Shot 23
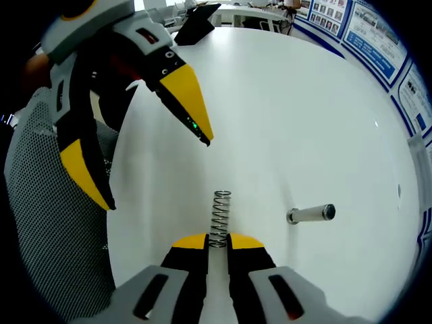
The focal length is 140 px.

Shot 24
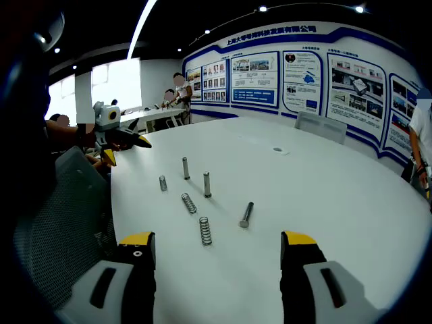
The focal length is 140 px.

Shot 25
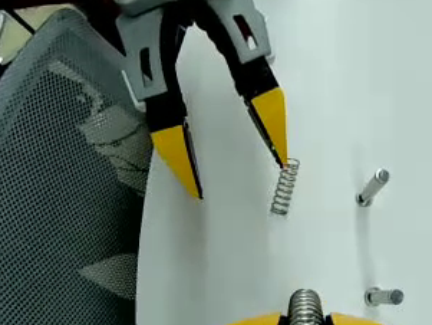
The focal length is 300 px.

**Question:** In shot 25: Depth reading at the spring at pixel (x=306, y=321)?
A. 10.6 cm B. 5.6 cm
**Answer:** A

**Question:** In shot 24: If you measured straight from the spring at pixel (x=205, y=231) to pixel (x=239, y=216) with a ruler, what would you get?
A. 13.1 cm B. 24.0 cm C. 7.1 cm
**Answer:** C

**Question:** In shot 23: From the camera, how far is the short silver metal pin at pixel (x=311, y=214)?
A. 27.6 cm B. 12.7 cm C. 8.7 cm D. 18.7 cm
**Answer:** C

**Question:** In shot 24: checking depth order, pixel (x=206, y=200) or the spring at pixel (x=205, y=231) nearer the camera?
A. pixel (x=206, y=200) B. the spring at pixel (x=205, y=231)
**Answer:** B

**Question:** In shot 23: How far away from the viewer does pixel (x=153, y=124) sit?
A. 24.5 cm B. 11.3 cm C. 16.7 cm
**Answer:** C

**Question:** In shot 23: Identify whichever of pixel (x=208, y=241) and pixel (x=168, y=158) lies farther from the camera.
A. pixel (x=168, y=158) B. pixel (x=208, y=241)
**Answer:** A

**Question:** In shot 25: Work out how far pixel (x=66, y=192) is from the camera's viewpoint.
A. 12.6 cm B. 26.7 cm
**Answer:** B

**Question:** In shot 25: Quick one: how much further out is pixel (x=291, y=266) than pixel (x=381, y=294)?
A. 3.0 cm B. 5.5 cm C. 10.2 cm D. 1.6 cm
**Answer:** B

